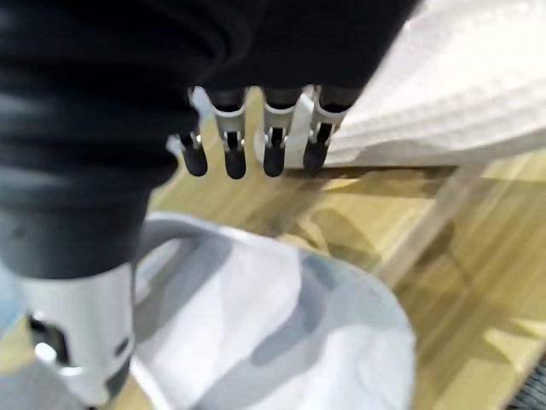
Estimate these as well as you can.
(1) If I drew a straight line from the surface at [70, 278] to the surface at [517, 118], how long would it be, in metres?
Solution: 0.162 metres
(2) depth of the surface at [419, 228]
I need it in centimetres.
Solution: 15.0 centimetres
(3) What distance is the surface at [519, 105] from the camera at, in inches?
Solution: 4.1 inches
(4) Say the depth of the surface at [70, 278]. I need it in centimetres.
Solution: 6.1 centimetres
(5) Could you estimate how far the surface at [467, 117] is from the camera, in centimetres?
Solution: 11.8 centimetres
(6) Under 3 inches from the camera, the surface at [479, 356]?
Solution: no
